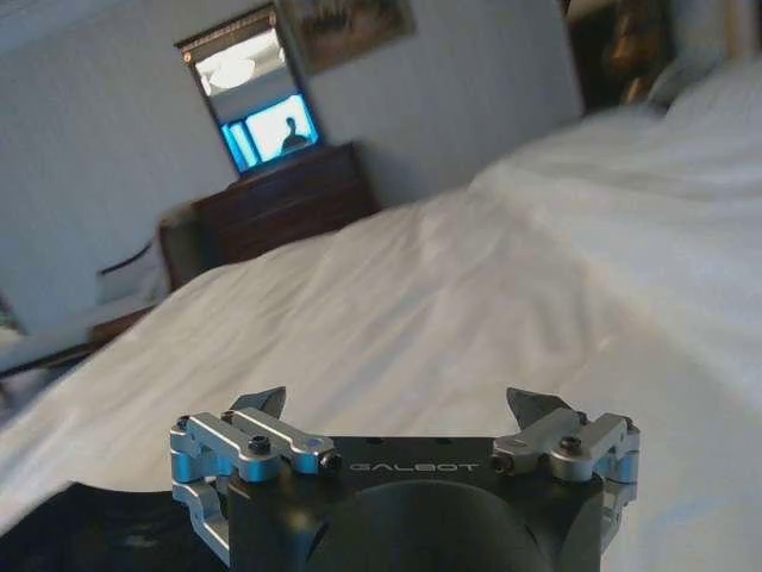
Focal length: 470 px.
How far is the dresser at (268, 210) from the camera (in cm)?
315.3
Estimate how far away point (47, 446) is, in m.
0.719
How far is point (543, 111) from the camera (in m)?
3.241
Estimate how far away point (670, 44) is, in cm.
206.3
